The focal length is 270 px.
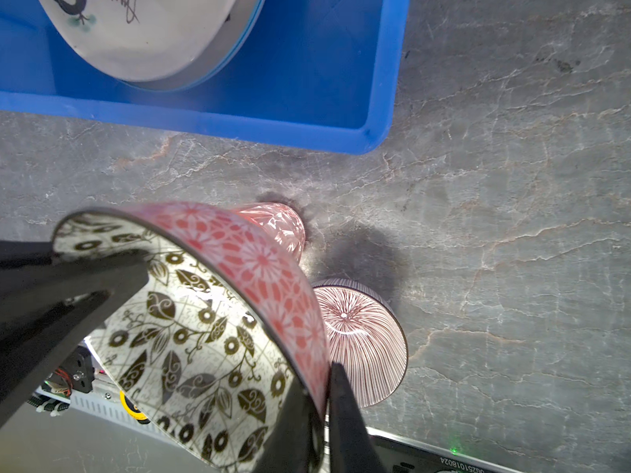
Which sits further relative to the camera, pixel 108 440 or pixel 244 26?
pixel 108 440

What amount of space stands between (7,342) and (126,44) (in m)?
0.217

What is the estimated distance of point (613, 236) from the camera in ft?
0.673

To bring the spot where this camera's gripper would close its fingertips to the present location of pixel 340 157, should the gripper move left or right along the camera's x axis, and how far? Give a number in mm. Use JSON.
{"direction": "right", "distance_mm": 22}

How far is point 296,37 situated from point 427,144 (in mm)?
136

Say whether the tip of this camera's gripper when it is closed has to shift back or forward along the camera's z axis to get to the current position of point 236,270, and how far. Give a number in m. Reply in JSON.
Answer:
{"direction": "back", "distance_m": 0.019}

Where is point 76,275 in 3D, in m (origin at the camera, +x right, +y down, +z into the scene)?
(-0.087, 0.013, 0.098)

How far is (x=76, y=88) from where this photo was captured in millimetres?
274

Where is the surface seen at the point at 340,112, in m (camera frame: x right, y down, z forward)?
(0.021, -0.098, 0.220)

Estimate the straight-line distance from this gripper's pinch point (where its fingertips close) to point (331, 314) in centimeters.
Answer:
17.5

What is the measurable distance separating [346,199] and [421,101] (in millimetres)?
97

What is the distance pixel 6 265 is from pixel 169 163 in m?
0.214

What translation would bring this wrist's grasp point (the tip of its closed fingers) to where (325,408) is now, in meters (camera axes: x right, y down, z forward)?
(0.003, -0.001, -0.017)

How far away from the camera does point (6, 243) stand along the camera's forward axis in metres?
0.094

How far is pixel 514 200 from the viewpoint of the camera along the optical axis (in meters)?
0.214

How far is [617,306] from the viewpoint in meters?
0.218

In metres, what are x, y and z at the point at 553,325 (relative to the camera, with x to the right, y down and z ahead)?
(0.211, 0.074, 0.234)

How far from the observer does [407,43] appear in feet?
0.661

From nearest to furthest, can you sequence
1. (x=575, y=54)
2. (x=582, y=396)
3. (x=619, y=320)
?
1. (x=575, y=54)
2. (x=619, y=320)
3. (x=582, y=396)

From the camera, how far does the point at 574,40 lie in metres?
0.178

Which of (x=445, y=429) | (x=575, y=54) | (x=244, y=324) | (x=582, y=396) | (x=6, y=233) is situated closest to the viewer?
(x=244, y=324)

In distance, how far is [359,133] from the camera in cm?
13.6

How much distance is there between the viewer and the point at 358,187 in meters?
0.240

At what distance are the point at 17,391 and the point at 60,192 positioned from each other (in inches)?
12.82

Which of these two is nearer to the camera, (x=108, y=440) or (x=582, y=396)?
(x=582, y=396)

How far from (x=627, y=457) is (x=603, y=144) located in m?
0.278

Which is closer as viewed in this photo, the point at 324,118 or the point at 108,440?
the point at 324,118
